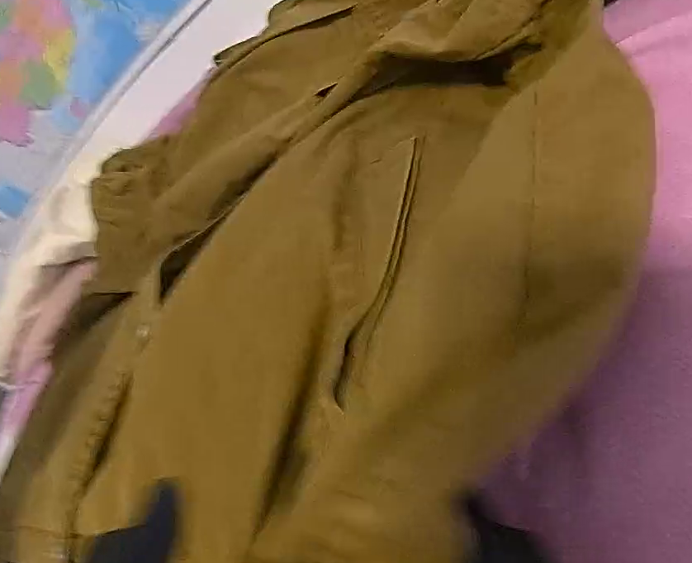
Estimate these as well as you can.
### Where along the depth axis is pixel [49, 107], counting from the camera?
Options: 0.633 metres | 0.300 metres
0.633 metres

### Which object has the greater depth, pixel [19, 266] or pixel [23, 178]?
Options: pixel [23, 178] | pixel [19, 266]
pixel [23, 178]

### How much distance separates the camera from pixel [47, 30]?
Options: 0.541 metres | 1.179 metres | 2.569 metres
0.541 metres

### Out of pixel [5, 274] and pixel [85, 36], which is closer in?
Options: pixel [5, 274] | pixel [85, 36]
pixel [85, 36]

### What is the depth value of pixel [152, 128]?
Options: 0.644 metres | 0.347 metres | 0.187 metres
0.644 metres

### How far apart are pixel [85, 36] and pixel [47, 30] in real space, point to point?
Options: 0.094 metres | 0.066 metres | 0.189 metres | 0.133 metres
0.066 metres

